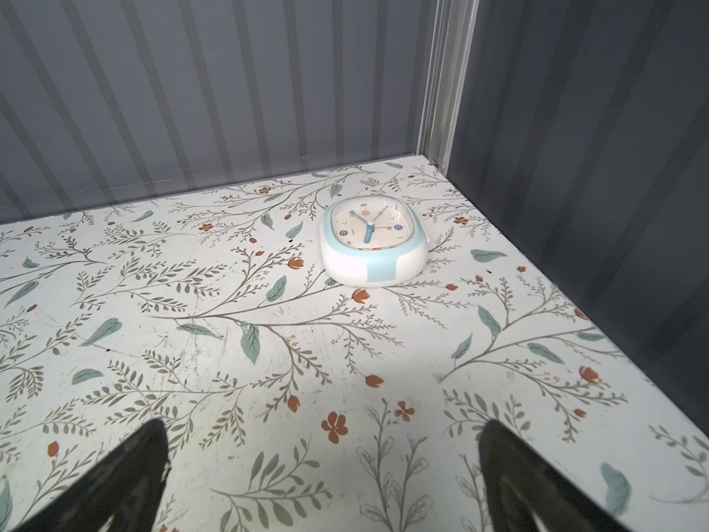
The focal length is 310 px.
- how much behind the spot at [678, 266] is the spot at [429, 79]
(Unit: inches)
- Roughly 7.9 inches
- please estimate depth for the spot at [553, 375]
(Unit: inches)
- Roughly 9.0 inches
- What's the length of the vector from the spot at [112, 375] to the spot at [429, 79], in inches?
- Roughly 19.0 inches
